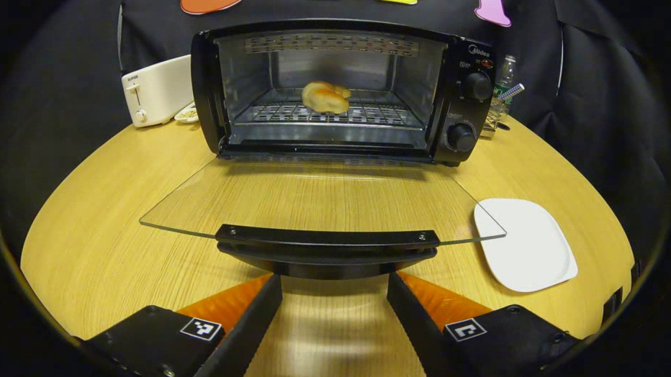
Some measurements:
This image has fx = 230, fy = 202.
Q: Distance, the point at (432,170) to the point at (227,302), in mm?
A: 262 mm
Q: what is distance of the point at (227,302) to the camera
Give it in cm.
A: The depth is 9.7 cm.
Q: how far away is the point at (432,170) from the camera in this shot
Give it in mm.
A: 267 mm from the camera.
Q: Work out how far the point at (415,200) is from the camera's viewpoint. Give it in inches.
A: Depth: 8.9 in.
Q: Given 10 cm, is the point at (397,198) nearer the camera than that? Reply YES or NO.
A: NO
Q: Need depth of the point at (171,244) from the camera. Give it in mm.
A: Roughly 171 mm from the viewpoint.
